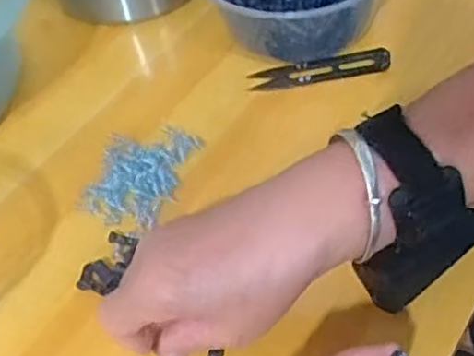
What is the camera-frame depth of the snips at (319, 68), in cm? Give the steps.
Edge pixels: (250, 82), (391, 58)
True size parallel to the image plane ≈ 10.2 cm
Size in pixels = √((391 - 250)² + (82 - 58)²) = 143 px
Focal length ≈ 680 px
Distance from the camera = focal length · true size / size in pixels = 680 · 10.2 / 143 = 48.5 cm
